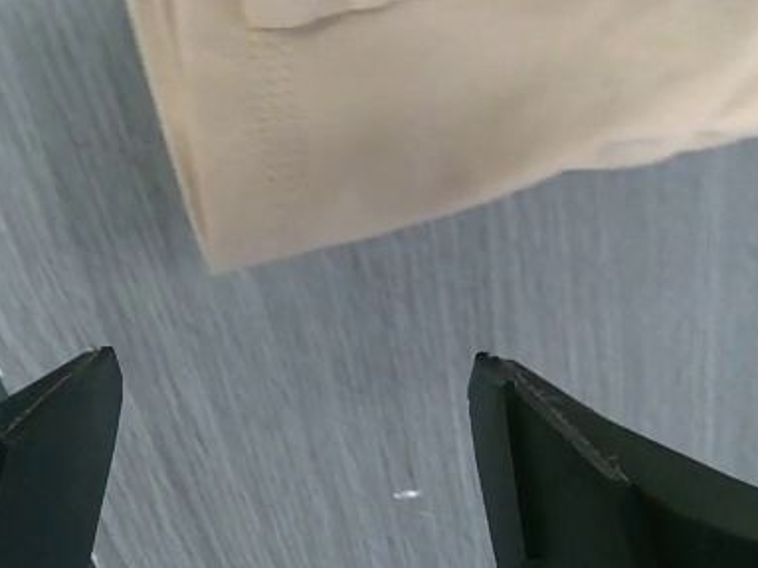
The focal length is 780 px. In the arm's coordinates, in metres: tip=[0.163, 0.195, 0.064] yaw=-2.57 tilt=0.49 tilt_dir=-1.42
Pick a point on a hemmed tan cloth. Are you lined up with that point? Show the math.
Hemmed tan cloth: pixel (351, 125)
Going straight down, the gripper lands at: (255, 268)
Offset right in the picture: about 0.018 m
Offset up in the picture: about 0.039 m
Picture right, in the arm's axes = (cos(yaw), sin(yaw)) = (cos(-2.57), sin(-2.57)) = (-0.841, -0.541)
Picture up, in the arm's axes = (-sin(yaw), cos(yaw)) = (0.541, -0.841)
Move = offset right * picture right + offset up * picture up = 0.018 * (-0.841, -0.541) + 0.039 * (0.541, -0.841) = (0.006, -0.043) m
New position = tip + move = (0.163, 0.195) + (0.006, -0.043) = (0.169, 0.152) m
Length of the move = sqrt(0.006^2 + (-0.043)^2) = 0.043 m
Lined up (within 0.02 m)? 0.043 >= 0.02, so no
